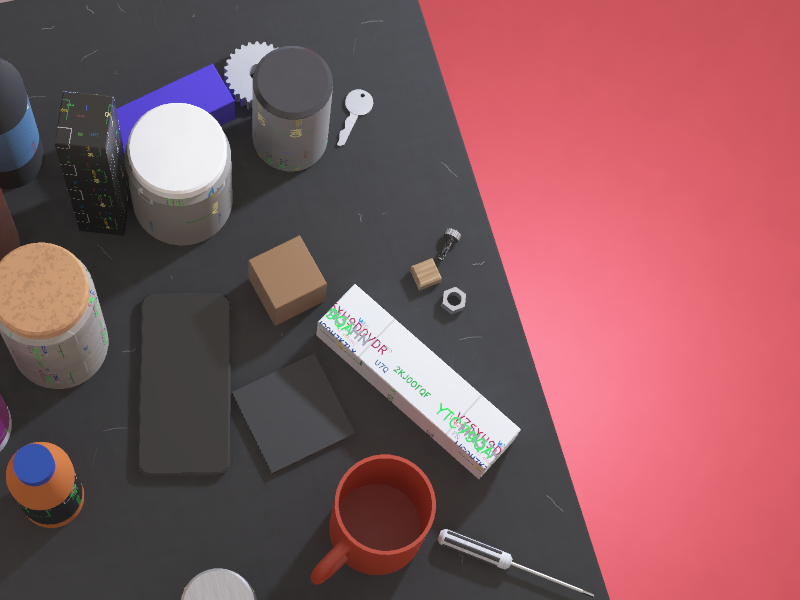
Query: How far does the camera sit from the key near (355, 111) (cm)? Round it.
Result: roughly 152 cm
Query: Give me the depth of the spot at pixel (284, 307). Give it in cm. Round it.
Result: roughly 142 cm
Query: Is the camera closer to the box near (417, 381) than to the spot at pixel (650, 394)? (Y/N)
Result: Y
Query: What's the 3D distance the screwdriver near (491, 555) to the cube near (287, 280) (cm)? Round it.
Result: roughly 28 cm
Query: Under 300 cm from the camera, the cube near (287, 280)? (Y/N)
Result: Y
Query: how far between the box near (417, 381) and the spot at pixel (424, 66)
Give it in cm. Round it.
Result: roughly 31 cm
